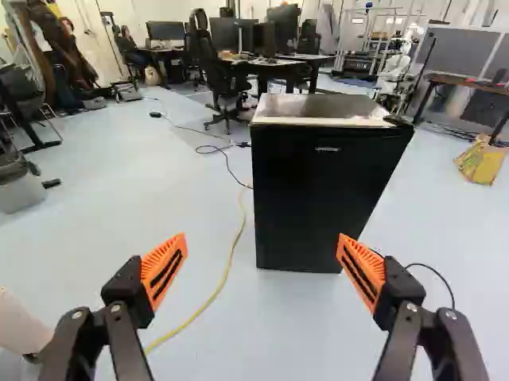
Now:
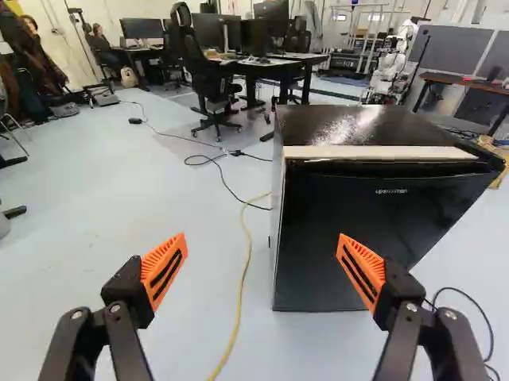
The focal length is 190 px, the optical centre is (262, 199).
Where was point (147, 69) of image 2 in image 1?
[169, 69]
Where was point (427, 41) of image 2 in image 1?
[433, 43]
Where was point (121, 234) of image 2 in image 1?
[138, 204]
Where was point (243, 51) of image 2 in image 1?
[255, 53]
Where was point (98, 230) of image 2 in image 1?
[119, 200]
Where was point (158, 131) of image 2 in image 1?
[175, 124]
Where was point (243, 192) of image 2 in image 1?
[244, 177]
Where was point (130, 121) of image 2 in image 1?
[150, 114]
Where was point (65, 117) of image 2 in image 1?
[94, 110]
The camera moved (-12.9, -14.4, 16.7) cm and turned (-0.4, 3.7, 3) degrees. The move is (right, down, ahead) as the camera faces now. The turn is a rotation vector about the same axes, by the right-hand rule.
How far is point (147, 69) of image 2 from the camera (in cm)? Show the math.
Match in image 1: (169, 69)
Lens distortion: small
Without the rotation = (169, 69) rotated by (0.4, -3.7, -3) degrees = (146, 68)
Parallax in x = 146 - 147 = -1 px, too small to triangulate
Depth: about 468.7 cm
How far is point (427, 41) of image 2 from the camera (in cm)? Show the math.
Match in image 1: (433, 43)
Lens distortion: too large to triangulate
Depth: about 225.0 cm
